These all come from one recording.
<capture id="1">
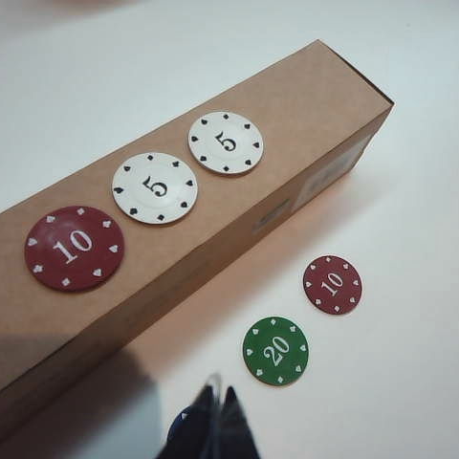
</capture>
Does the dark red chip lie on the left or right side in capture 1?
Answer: left
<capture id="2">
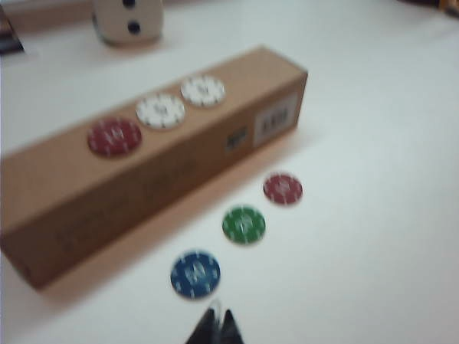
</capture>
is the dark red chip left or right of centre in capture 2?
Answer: left
